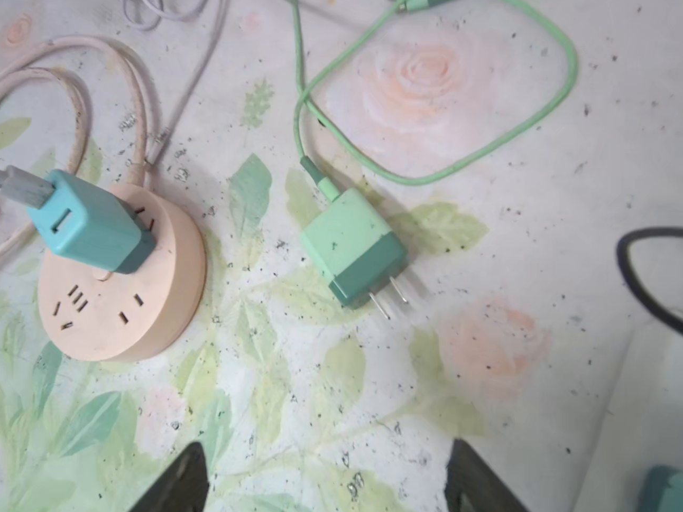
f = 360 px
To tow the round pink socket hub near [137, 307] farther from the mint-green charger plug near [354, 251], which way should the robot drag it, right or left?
left

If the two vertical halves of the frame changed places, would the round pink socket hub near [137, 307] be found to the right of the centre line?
yes

